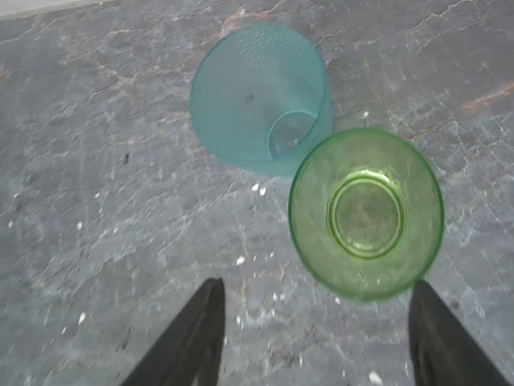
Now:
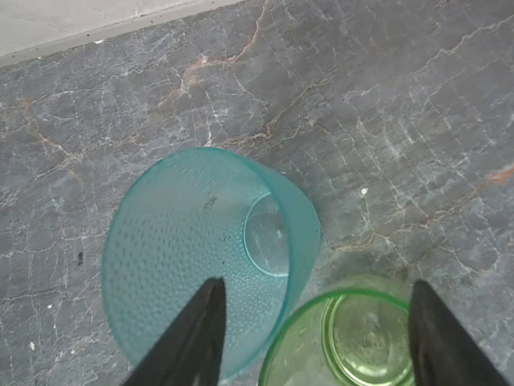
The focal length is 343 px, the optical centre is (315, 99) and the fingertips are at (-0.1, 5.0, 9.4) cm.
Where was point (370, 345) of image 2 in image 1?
[364, 225]
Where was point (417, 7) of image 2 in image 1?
out of view
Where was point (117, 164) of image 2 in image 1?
[163, 87]
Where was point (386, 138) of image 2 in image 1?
[386, 75]
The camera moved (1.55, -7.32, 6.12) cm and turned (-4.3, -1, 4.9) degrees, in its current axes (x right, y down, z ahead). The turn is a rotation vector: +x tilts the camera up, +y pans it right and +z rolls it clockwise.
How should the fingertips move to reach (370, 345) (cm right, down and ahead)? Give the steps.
Match in image 1: (364, 225)
Lens distortion: small
Corrected for the turn = (364, 225) rotated by (4.3, 1, -4.9) degrees = (378, 192)
Disparity in y = 192 - 345 = -153 px
Pixels from centre = 192 - 99 = 93 px
Depth = (focal length × move down - pixels from centre × move ahead) / disparity = (343 × (-7.32) - 93 × 6.12) / (-153) = (-2510.76 - 569.16) / (-153) = -3079.92 / (-153) = 20.1 cm
Right of the camera ≈ 3.2 cm
Down from the camera ≈ 13.5 cm
From the fingertips = (right, down, depth) - fingertips = (3.2, 13.5, 20.1) - (-0.1, 5.0, 9.4) = (3.3, 8.5, 10.7) cm
Is that point where the fingertips would close? no
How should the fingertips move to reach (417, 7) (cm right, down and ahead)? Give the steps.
Match in image 1: out of view, so can't triangulate
Estimated depth ≈ 25.7 cm
Right of the camera ≈ 7.7 cm
Down from the camera ≈ -6.5 cm
From the fingertips = (right, down, depth) - fingertips = (7.7, -6.5, 25.7) - (-0.1, 5.0, 9.4) = (7.8, -11.5, 16.3) cm
Is that point where the fingertips would close? no
